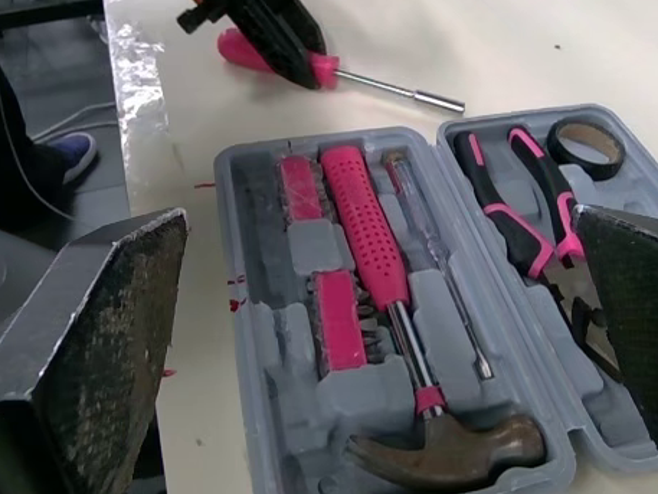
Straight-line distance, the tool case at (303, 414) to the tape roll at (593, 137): 230 millimetres.
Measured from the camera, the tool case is 221 millimetres away.
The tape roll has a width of 43 millimetres.
